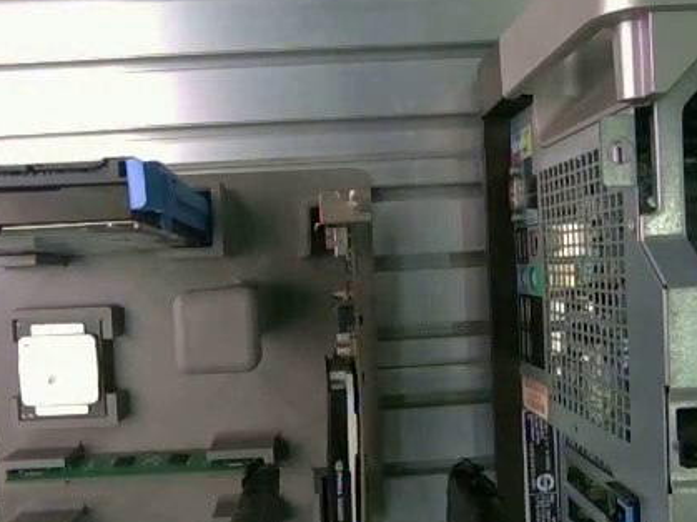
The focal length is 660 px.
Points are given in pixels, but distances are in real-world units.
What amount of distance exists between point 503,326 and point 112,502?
0.792ft

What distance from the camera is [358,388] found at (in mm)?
294

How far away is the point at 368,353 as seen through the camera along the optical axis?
372 millimetres

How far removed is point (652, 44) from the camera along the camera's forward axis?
21.6 cm

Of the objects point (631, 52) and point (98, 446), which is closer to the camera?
point (631, 52)

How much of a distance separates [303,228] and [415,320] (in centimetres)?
9.1

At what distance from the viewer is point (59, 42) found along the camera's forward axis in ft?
1.224

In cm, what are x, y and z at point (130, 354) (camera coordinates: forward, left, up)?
(36.5, 12.3, -5.3)

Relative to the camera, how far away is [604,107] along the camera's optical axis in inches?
9.69

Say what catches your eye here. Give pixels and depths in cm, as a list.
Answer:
- gpu (341, 433): 29.5 cm
- memory stick (137, 464): 34.7 cm

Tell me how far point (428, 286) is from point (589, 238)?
123 mm

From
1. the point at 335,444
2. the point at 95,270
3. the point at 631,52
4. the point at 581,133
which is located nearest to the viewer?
the point at 631,52

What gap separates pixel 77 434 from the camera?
36.1cm

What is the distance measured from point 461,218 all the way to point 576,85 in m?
0.107

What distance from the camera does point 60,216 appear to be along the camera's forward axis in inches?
8.53

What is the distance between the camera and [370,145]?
0.378m

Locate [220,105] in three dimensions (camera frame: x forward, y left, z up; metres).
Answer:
(0.375, 0.073, 0.088)

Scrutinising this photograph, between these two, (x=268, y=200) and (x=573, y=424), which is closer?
(x=573, y=424)
